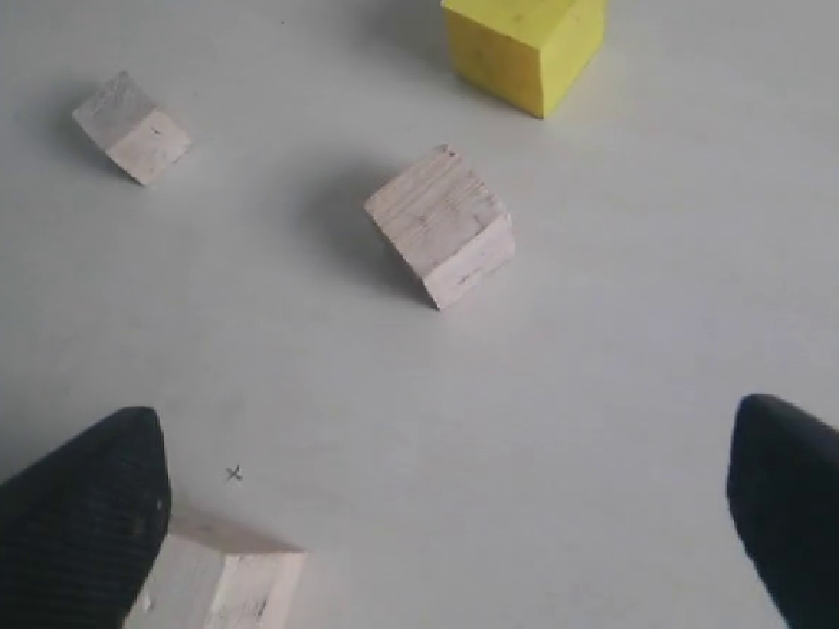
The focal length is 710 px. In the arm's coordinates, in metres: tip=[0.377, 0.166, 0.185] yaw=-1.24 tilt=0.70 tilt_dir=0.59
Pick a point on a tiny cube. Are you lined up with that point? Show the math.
Tiny cube: pixel (436, 212)
Where the gripper would land if it went straight down: (530, 479)
Gap right in the picture: about -0.036 m
Gap up in the picture: about 0.114 m
Picture right, in the arm's axes = (cos(yaw), sin(yaw)) = (cos(-1.24), sin(-1.24)) = (0.325, -0.946)
Picture up, in the arm's axes = (-sin(yaw), cos(yaw)) = (0.946, 0.325)
Move = gap right * picture right + gap up * picture up = -0.036 * (0.325, -0.946) + 0.114 * (0.946, 0.325) = (0.096, 0.071) m
New position = tip + move = (0.377, 0.166) + (0.096, 0.071) = (0.473, 0.237) m
Length of the move = sqrt(0.096^2 + 0.071^2) = 0.119 m
Lined up (within 0.02 m)? 0.119 >= 0.02, so no
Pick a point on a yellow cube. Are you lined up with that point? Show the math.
Yellow cube: pixel (525, 6)
Where the gripper would land if it went straight down: (530, 479)
Gap right in the picture: about 0.007 m
Gap up in the picture: about 0.217 m
Picture right, in the arm's axes = (cos(yaw), sin(yaw)) = (cos(-1.24), sin(-1.24)) = (0.325, -0.946)
Picture up, in the arm's axes = (-sin(yaw), cos(yaw)) = (0.946, 0.325)
Move = gap right * picture right + gap up * picture up = 0.007 * (0.325, -0.946) + 0.217 * (0.946, 0.325) = (0.208, 0.064) m
New position = tip + move = (0.377, 0.166) + (0.208, 0.064) = (0.585, 0.230) m
Length of the move = sqrt(0.208^2 + 0.064^2) = 0.218 m
Lined up (within 0.02 m)? 0.218 >= 0.02, so no
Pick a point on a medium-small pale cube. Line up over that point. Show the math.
Medium-small pale cube: pixel (219, 575)
Where the gripper would land if it went straight down: (530, 479)
Gap right in the picture: about -0.103 m
Gap up in the picture: about -0.033 m
Picture right, in the arm's axes = (cos(yaw), sin(yaw)) = (cos(-1.24), sin(-1.24)) = (0.325, -0.946)
Picture up, in the arm's axes = (-sin(yaw), cos(yaw)) = (0.946, 0.325)
Move = gap right * picture right + gap up * picture up = -0.103 * (0.325, -0.946) + (-0.033) * (0.946, 0.325) = (-0.065, 0.087) m
New position = tip + move = (0.377, 0.166) + (-0.065, 0.087) = (0.312, 0.253) m
Length of the move = sqrt((-0.065)^2 + 0.087^2) = 0.109 m
Lined up to begin with (within 0.02 m)? 0.109 >= 0.02, so no
